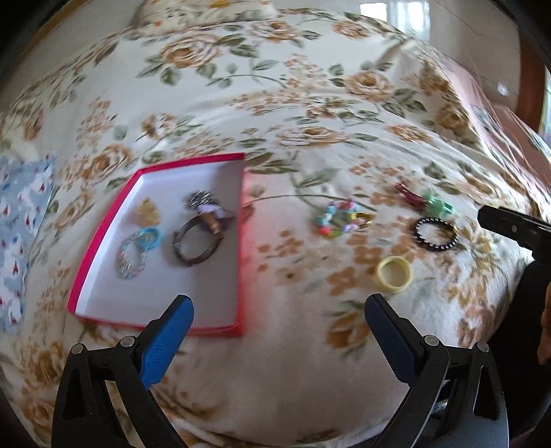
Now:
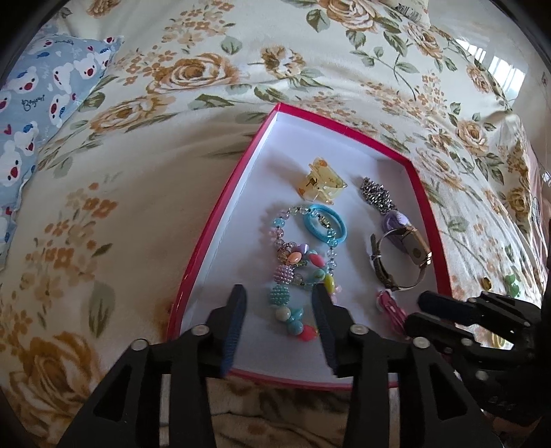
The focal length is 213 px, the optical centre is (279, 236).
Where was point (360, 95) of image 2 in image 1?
[229, 115]
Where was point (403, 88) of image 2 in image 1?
[268, 85]
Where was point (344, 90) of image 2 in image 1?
[214, 119]
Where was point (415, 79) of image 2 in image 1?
[278, 70]
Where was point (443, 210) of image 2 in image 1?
[295, 174]
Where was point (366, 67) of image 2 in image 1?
[224, 89]
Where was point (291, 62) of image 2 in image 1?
[164, 122]
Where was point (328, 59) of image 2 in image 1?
[191, 102]
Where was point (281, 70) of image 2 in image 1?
[159, 132]
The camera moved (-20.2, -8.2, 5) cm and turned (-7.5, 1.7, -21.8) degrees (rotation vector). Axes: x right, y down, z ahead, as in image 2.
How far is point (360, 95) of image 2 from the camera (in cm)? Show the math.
In image 1: (229, 115)
Lens distortion: too large to triangulate
Estimated depth ≈ 40.3 cm
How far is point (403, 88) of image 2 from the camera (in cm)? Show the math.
In image 1: (268, 85)
Lens distortion: too large to triangulate
Estimated depth ≈ 39.3 cm
